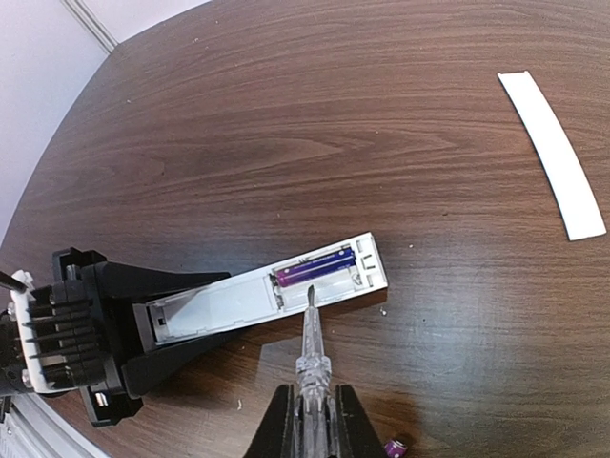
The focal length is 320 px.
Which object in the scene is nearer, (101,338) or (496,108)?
(101,338)

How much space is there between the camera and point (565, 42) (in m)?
0.212

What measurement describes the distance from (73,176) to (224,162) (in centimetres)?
28.7

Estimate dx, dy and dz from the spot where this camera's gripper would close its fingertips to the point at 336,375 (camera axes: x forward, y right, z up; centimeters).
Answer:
(7.4, 1.3, -2.7)

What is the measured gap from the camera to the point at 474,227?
0.176 meters

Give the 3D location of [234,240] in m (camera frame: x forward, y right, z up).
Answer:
(0.228, -0.054, -0.010)

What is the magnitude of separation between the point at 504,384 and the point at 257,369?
0.463 ft

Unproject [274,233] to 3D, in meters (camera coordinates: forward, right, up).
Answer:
(0.220, -0.024, -0.004)

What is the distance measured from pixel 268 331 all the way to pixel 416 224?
111 millimetres

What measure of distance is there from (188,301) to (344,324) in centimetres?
9.3

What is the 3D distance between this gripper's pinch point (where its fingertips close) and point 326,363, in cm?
1.4

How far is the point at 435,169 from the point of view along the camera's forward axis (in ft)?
0.661

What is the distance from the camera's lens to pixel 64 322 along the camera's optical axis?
77 mm

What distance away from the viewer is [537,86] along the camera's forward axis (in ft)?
0.652

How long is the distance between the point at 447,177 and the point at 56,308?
0.701 ft

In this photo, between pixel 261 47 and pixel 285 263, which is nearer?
pixel 285 263

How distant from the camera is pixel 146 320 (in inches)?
7.26

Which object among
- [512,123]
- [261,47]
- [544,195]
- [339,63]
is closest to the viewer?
[544,195]

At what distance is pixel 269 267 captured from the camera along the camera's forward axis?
172 millimetres

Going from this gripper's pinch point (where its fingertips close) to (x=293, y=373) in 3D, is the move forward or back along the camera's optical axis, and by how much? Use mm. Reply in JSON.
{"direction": "forward", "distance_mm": 82}

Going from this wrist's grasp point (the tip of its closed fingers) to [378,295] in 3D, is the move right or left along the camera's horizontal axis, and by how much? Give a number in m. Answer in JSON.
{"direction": "right", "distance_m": 0.038}

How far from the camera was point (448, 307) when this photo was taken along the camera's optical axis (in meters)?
0.163

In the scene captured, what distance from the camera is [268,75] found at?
1.012ft

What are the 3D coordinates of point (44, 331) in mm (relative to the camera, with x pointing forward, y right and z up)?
(73, -82, -32)

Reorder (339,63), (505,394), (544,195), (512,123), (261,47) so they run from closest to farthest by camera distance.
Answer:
(505,394), (544,195), (512,123), (339,63), (261,47)

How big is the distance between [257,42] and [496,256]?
35.4cm
